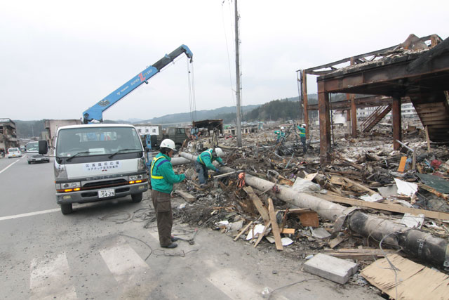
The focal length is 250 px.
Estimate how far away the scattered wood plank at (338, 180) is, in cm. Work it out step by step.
Edge pixels: (330, 179), (344, 182)
True size ~ 42.3 cm
Size in the image = sqrt((344 - 330)**2 + (182 - 179)**2) = 14 px
Distance = focal length * true size / size in the image = 250 * 42.3 / 14 = 755.4 cm
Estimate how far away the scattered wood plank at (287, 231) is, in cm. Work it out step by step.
Edge pixels: (281, 231), (295, 231)
True size ~ 24.4 cm
Size in the image = 295 - 281 = 14 px
Distance = focal length * true size / size in the image = 250 * 24.4 / 14 = 435.7 cm
